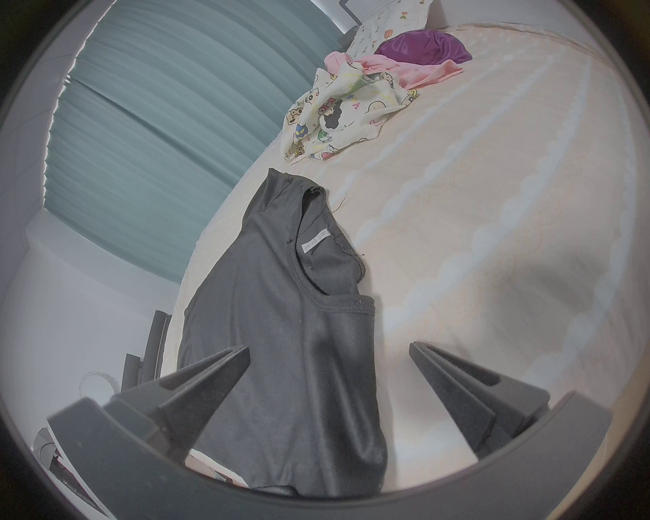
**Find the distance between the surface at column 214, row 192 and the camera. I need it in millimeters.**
about 1444 mm

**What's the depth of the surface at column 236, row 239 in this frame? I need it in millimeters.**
about 395 mm

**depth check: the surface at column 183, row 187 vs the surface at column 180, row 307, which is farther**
the surface at column 183, row 187

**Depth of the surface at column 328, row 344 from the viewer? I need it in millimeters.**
about 119 mm

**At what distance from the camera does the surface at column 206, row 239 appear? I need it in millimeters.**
about 908 mm

